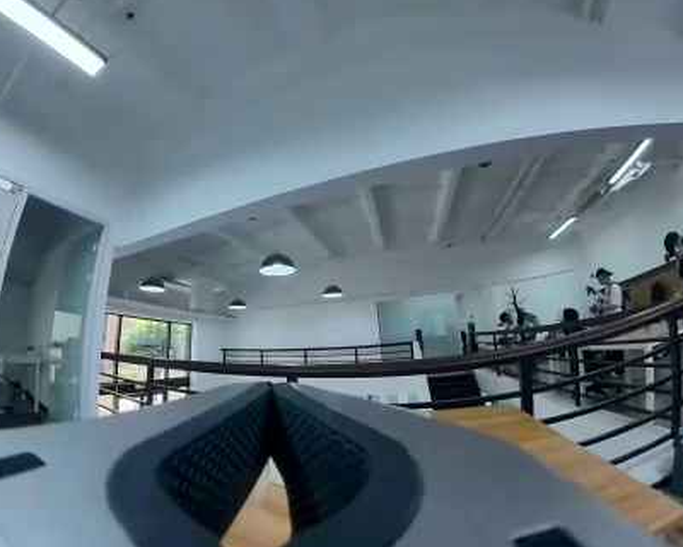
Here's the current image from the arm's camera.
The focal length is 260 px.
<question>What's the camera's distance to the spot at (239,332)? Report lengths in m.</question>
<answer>7.953 m or so.</answer>
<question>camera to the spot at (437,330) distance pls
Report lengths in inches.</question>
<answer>Roughly 295.6 in from the viewpoint.</answer>
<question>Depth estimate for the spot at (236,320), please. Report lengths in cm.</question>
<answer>Roughly 803.2 cm from the viewpoint.</answer>
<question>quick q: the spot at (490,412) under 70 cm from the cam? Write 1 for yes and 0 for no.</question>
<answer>0</answer>
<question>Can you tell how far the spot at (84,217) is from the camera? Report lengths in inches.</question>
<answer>The camera is 67.5 in from the spot at (84,217).</answer>
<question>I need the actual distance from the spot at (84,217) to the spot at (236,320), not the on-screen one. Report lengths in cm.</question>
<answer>About 674.3 cm, straight-line.</answer>
